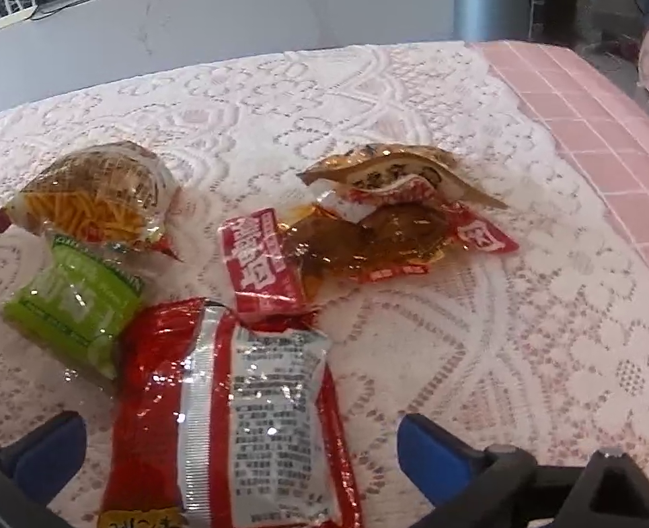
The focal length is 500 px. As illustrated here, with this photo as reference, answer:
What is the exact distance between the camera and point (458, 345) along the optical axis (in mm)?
201

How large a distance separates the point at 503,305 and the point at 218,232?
0.479ft

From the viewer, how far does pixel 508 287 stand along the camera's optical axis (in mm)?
220

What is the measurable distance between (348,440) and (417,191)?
0.121 meters

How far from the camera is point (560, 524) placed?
2.56 inches

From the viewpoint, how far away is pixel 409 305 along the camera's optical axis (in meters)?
0.216

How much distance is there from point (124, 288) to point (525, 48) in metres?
0.458

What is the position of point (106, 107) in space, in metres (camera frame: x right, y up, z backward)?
(-0.186, 0.141, -0.398)

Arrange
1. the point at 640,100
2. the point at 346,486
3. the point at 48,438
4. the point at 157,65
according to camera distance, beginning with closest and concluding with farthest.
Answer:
1. the point at 48,438
2. the point at 346,486
3. the point at 640,100
4. the point at 157,65

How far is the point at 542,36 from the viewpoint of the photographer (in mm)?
1621

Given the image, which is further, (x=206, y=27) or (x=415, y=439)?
(x=206, y=27)

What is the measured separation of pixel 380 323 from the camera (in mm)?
210

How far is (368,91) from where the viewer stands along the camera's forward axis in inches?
14.82

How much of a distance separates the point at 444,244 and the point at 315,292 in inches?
2.58

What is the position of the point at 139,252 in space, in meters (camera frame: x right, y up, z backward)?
(-0.083, 0.006, -0.217)

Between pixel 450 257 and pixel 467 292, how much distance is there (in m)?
0.022

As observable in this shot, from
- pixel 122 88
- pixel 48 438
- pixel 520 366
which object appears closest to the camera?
pixel 48 438

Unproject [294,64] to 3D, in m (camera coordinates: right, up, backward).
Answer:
(-0.022, 0.178, -0.426)

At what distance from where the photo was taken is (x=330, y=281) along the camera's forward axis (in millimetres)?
225

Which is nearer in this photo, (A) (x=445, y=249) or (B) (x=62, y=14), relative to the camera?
(A) (x=445, y=249)

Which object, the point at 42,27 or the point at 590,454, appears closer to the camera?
the point at 590,454

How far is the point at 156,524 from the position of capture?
13.0cm

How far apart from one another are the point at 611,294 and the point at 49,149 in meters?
0.396
